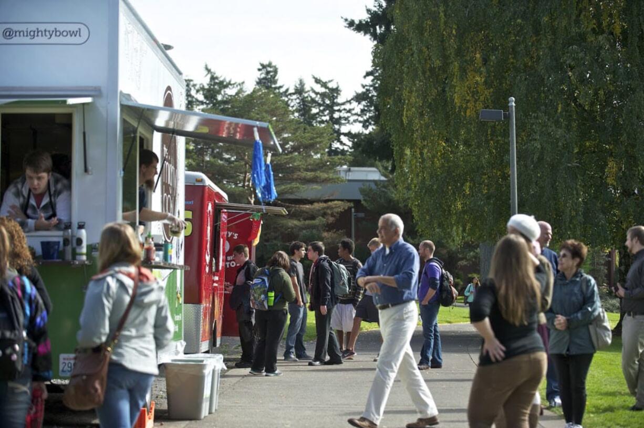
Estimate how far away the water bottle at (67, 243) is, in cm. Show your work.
Edge pixels: (66, 222), (67, 261)
Real size: about 32.1 cm
Apparent size = sqrt((67 - 66)^2 + (261 - 222)^2) = 39 px
Focal length: about 960 px
Depth = focal length * real size / apparent size = 960 * 32.1 / 39 = 790.2 cm
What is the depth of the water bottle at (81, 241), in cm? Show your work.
Edge pixels: (81, 221), (81, 261)
Real size: about 33.2 cm
Apparent size = 261 - 221 = 40 px
Depth = focal length * real size / apparent size = 960 * 33.2 / 40 = 796.8 cm
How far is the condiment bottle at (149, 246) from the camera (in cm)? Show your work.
Edge pixels: (149, 232), (149, 263)
Real size: about 28.9 cm
Apparent size = 263 - 232 = 31 px
Depth = focal length * real size / apparent size = 960 * 28.9 / 31 = 895.0 cm
